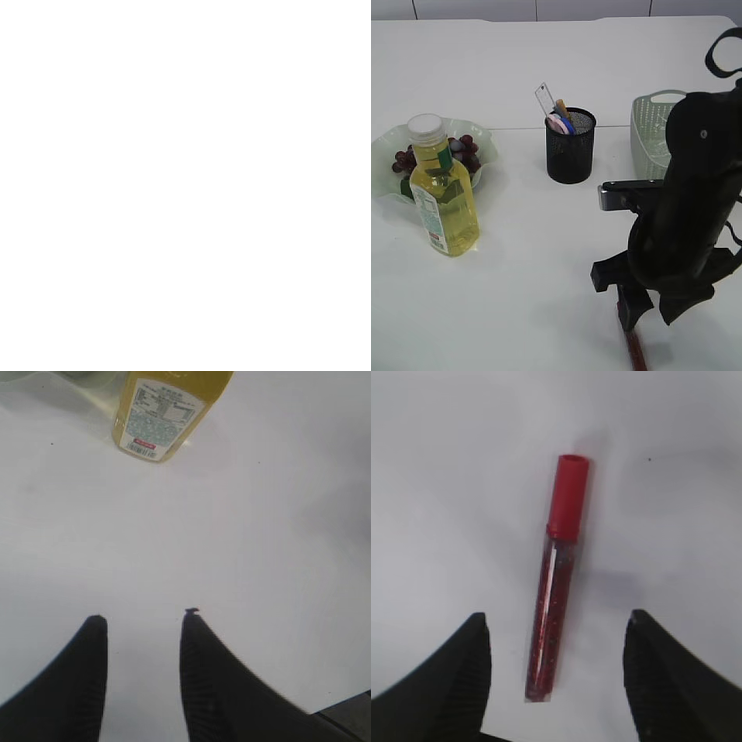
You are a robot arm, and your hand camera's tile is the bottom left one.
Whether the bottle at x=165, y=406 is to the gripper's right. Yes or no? Yes
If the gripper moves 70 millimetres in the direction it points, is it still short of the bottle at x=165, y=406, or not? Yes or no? Yes
